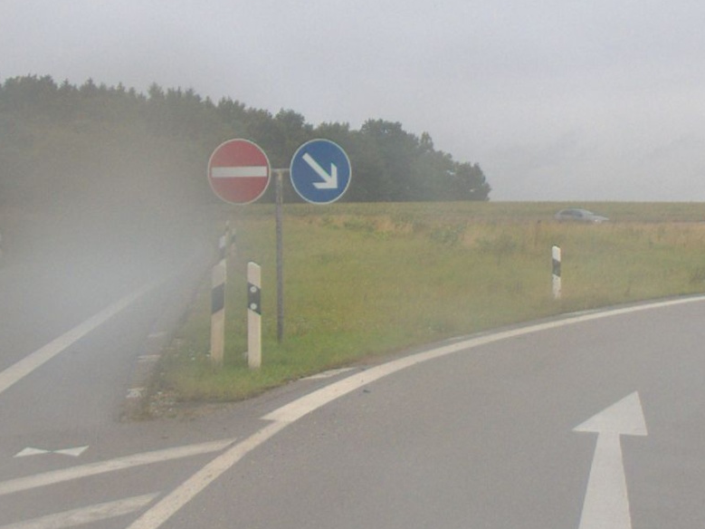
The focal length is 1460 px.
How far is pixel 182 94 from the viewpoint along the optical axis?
56.9ft

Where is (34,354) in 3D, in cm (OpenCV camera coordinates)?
(-346, 94, 1636)

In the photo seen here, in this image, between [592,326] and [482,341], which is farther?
[592,326]

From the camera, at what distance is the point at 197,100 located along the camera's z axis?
17348 mm

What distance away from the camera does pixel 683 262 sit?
1454 inches

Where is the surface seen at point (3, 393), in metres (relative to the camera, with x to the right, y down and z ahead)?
(-3.00, 1.06, 12.90)

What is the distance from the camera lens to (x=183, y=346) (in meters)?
17.0

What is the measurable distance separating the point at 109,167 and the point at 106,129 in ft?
1.40

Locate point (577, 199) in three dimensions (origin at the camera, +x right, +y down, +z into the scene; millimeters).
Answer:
(2679, -734, 17246)

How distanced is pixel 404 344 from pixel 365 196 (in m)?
1.77

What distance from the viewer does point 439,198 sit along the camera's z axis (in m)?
17.5

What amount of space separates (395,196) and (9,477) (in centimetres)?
954

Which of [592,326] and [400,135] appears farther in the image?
[592,326]

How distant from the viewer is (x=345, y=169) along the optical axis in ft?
57.9

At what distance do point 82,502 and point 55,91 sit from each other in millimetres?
9856

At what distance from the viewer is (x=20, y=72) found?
17015mm

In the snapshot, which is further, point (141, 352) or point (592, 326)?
point (592, 326)

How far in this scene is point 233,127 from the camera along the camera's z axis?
17659 millimetres

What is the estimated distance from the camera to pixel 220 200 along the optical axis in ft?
57.7

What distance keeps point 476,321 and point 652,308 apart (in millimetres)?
4681

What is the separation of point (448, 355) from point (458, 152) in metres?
2.49
